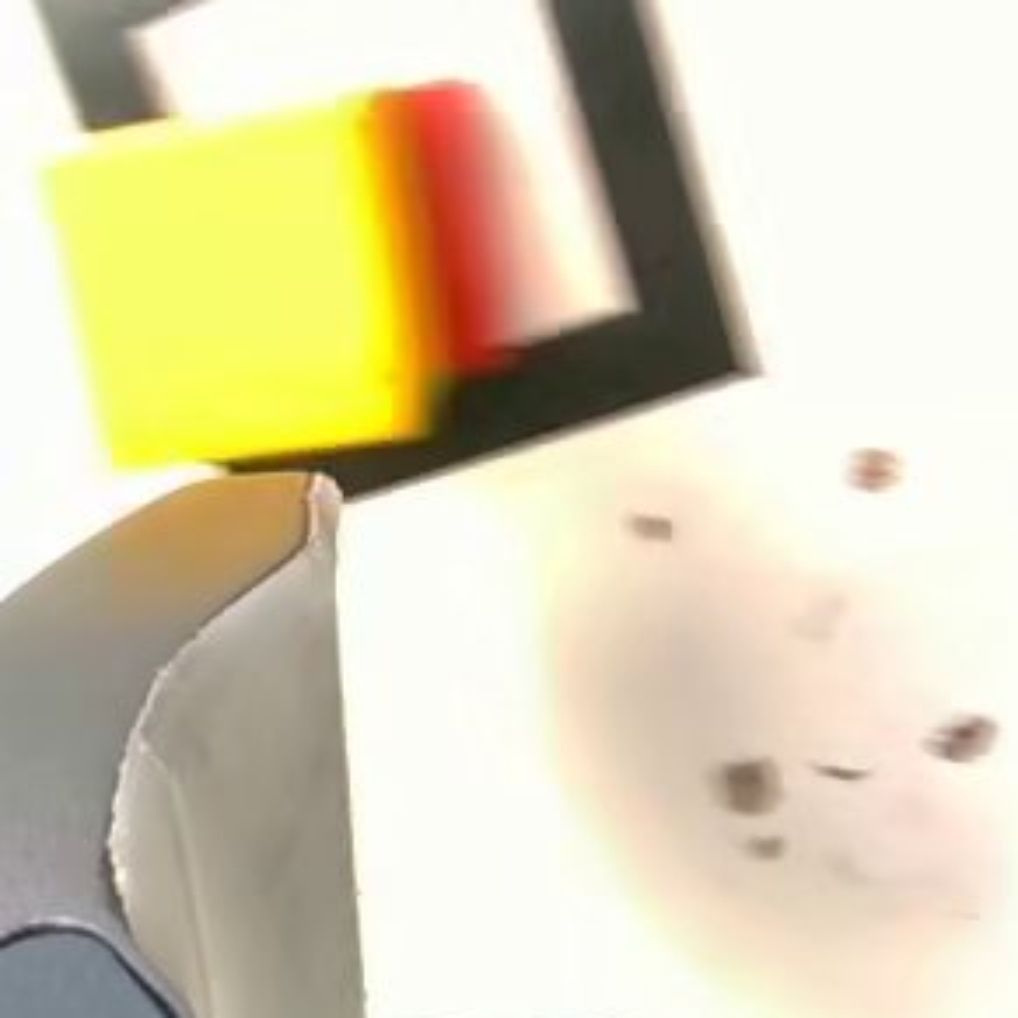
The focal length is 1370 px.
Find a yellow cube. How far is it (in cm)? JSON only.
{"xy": [246, 257], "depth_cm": 16.2}
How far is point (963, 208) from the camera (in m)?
0.218
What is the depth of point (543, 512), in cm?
25.0
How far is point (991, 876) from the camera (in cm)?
26.3
